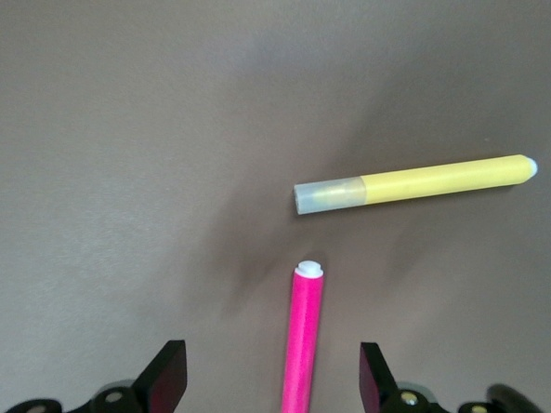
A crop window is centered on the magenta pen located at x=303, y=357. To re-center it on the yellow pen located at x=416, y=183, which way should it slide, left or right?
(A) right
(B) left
A

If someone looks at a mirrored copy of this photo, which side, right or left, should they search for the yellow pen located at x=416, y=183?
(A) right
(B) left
B

